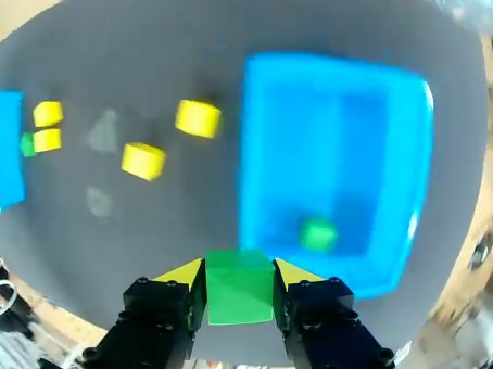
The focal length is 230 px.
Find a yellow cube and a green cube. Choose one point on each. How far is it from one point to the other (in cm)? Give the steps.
Yellow cube: pixel (198, 118), depth ≈ 21.5 cm
Green cube: pixel (318, 232), depth ≈ 24.6 cm
Gap across the image ≈ 17.5 cm
Depth gap = 24.6 − 21.5 = 3.1 cm
Straight-line distance = √(gap across the image² + depth gap²) = √(17.5² + 3.1²) = 17.8 cm
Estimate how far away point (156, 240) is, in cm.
28.4
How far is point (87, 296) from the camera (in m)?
0.34
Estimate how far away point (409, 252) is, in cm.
26.3
